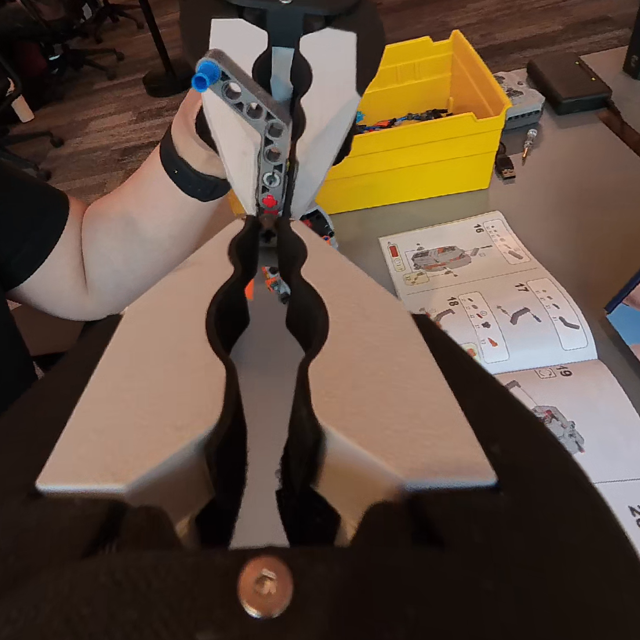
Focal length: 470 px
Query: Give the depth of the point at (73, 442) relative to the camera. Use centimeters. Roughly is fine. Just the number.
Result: 7
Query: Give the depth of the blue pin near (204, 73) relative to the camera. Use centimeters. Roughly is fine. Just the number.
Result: 12
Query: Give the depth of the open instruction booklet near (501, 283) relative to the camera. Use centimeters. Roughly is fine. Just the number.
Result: 42
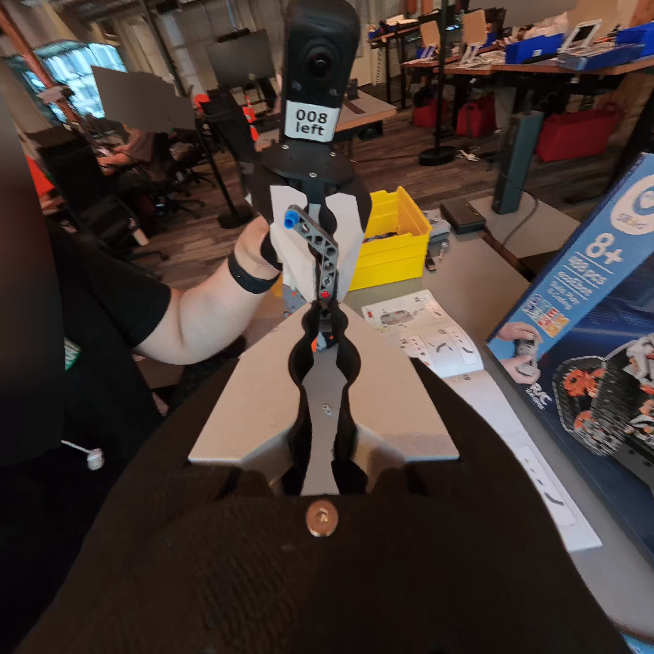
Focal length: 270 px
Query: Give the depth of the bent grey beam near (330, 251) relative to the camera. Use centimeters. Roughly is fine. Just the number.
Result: 13
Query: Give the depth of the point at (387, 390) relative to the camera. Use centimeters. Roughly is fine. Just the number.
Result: 8
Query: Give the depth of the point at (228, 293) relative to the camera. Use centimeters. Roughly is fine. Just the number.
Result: 38
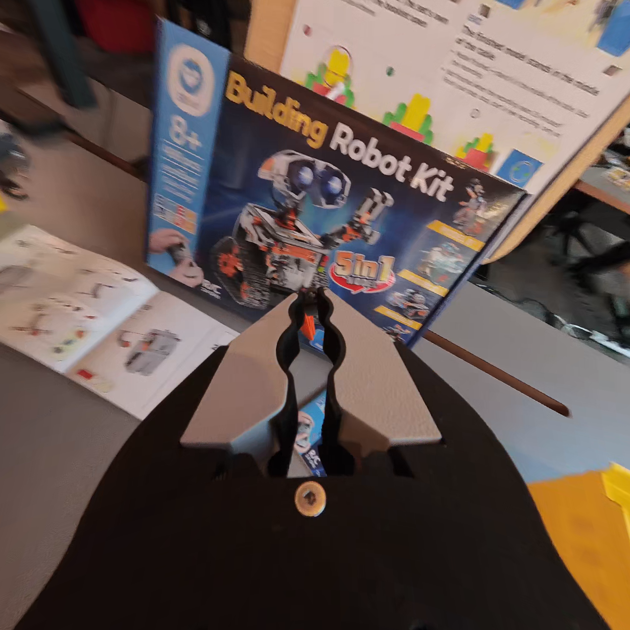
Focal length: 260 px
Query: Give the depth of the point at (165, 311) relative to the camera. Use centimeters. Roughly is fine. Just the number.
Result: 31
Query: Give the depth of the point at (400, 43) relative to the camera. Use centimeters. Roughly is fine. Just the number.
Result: 23
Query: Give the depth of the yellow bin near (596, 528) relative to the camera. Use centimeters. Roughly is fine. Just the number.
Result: 23
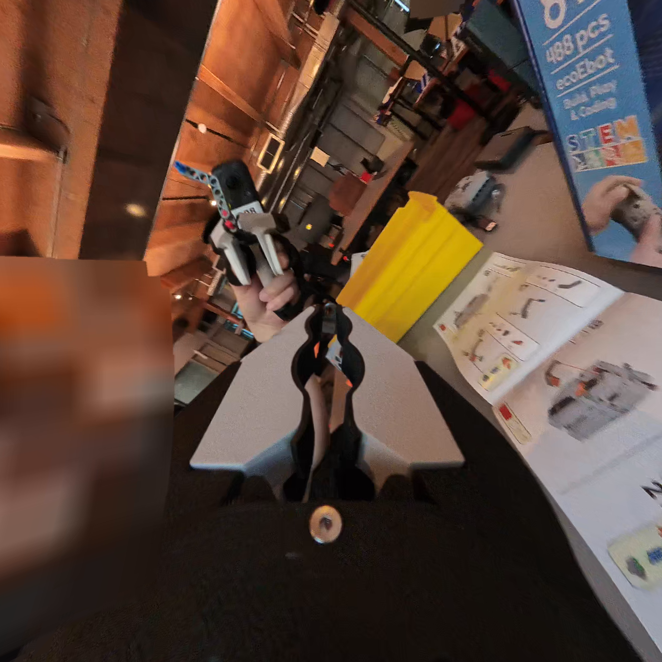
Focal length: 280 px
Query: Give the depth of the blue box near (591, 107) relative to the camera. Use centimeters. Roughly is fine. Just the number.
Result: 15
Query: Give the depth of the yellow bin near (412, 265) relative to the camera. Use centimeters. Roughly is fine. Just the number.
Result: 41
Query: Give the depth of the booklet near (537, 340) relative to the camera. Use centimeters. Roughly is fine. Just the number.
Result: 23
